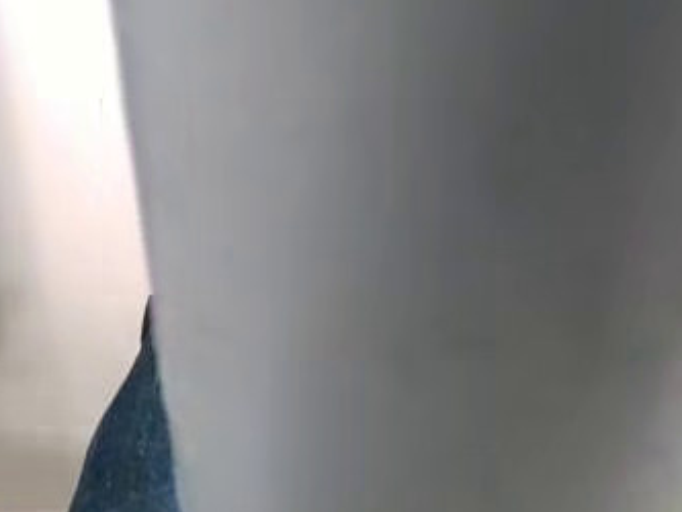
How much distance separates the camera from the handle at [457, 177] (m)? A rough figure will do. Seen from the camera, the handle at [457, 177] lies at a depth of 0.05 metres.
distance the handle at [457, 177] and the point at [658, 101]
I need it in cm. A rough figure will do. Measured point to point, the handle at [457, 177] and the point at [658, 101] are 1 centimetre apart.
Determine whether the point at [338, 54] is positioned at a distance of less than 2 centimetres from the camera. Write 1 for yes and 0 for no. 0
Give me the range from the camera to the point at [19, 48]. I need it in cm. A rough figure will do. The point at [19, 48] appears at a camera distance of 48 centimetres.
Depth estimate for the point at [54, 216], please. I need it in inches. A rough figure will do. The depth of the point at [54, 216] is 22 inches.
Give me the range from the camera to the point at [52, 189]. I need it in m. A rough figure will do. The point at [52, 189] lies at roughly 0.55 metres from the camera.
